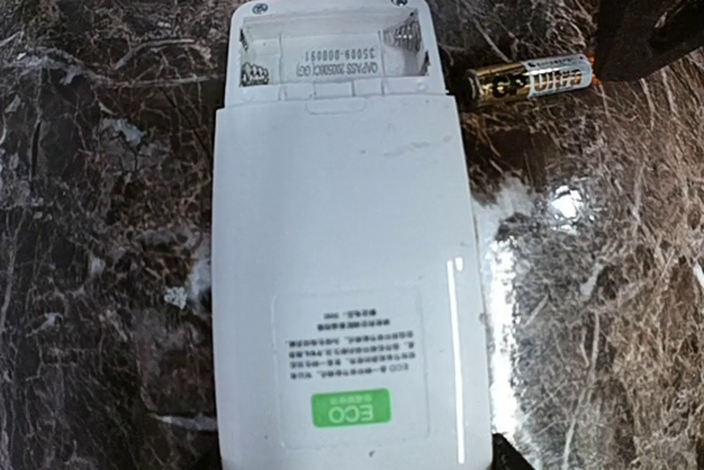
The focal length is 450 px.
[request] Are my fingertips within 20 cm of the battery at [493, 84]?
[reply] Yes
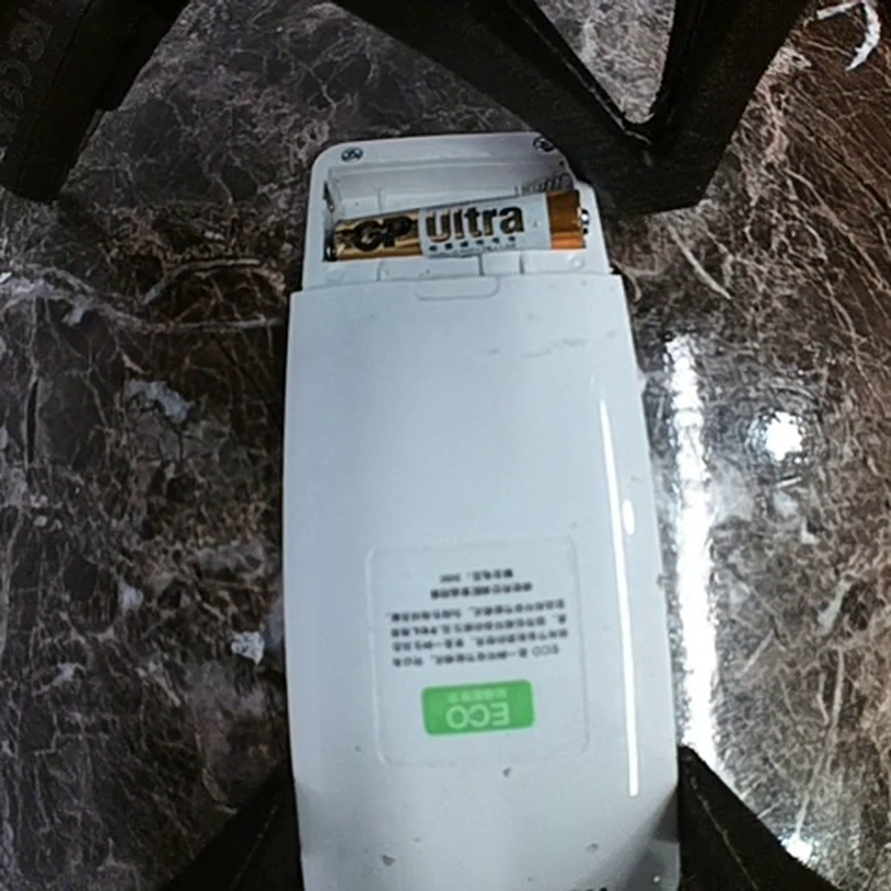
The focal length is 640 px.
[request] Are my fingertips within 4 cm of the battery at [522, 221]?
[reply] No
